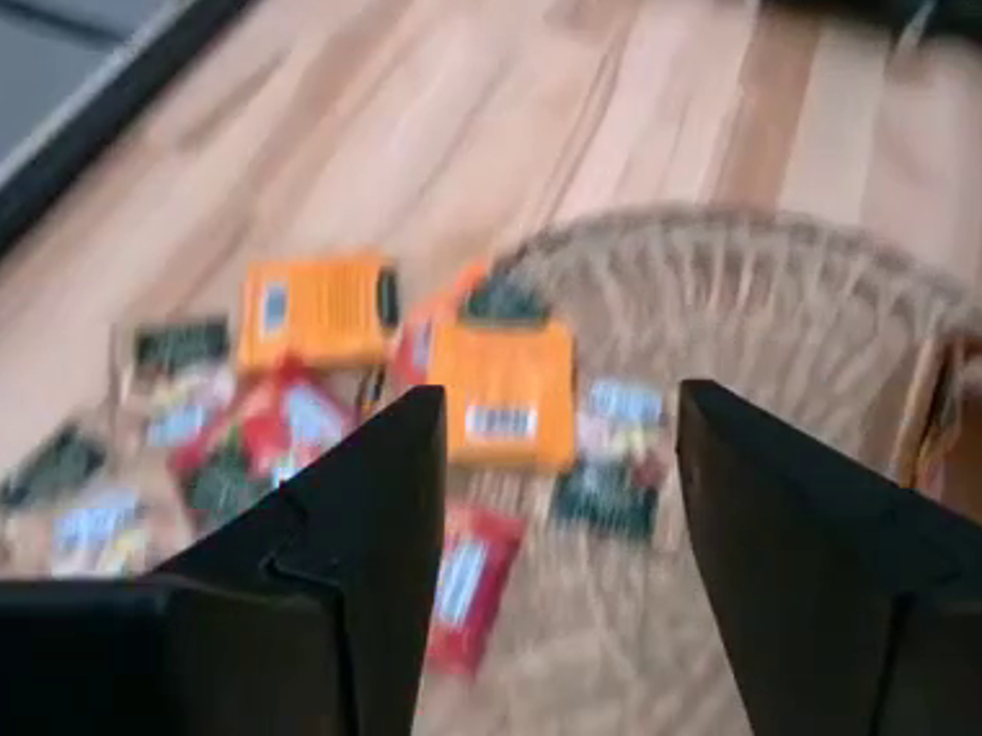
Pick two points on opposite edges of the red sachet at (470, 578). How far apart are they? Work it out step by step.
Real size ≈ 6.2 cm
Opposite edges: (448, 670), (487, 512)
Size in the image = √((487 − 448)² + (670 − 512)²) = 163 px
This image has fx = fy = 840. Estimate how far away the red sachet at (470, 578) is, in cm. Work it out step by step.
Depth = focal length × real size ÷ size in the image = 840 × 6.2 ÷ 163 = 32.0 cm
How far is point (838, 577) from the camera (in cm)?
6.6
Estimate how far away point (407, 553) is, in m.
0.080
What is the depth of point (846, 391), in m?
0.395
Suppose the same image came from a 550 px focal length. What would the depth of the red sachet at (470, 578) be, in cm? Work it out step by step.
Depth = focal length × real size ÷ size in the image = 550 × 6.2 ÷ 163 = 20.9 cm
